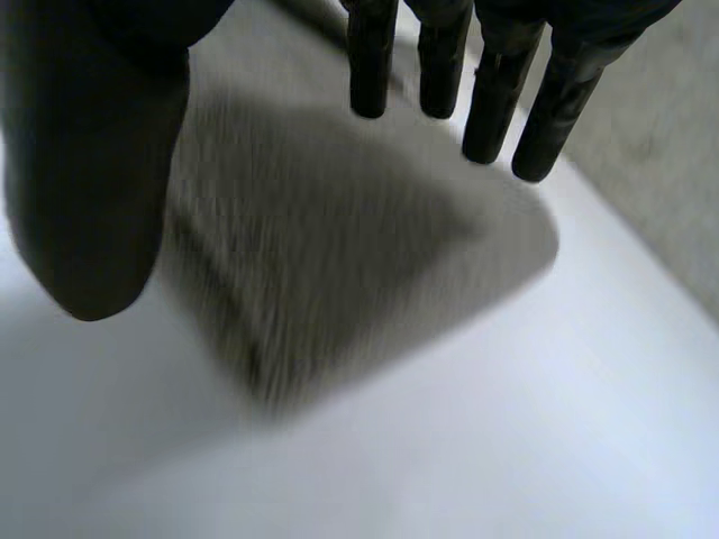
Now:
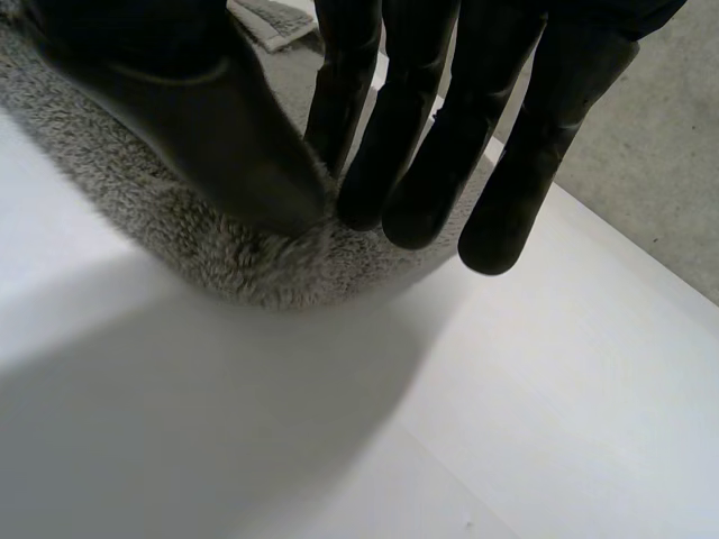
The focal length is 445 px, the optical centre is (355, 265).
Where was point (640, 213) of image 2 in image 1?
[703, 268]
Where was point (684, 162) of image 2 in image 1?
out of view
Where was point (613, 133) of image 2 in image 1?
[695, 178]
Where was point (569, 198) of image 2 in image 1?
[629, 237]
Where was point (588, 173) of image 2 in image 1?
[656, 214]
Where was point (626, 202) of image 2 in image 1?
[690, 253]
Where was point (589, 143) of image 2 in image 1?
[665, 183]
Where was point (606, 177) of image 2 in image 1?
[674, 223]
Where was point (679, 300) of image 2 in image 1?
out of view
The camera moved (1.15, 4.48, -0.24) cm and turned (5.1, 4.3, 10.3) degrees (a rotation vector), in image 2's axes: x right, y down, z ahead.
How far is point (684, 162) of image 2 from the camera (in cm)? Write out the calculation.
Same point in image 1: out of view, so can't triangulate
Depth by eye ≈ 51.5 cm
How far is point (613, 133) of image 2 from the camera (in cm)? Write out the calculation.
Same point in image 1: (695, 178)
Lens distortion: small
Without the rotation = (695, 178) rotated by (-5.1, -4.3, -10.3) degrees = (624, 169)
Shift in y = 169 - 133 = 36 px
Pixels from centre = 169 - 265 = -96 px
Depth = (focal length * move down - pixels from centre * move ahead) / shift = (445 * 4.48 - (-96) * (-0.24)) / 36 = (1993.6 - 23.04) / 36 = 1970.56 / 36 = 54.7 cm
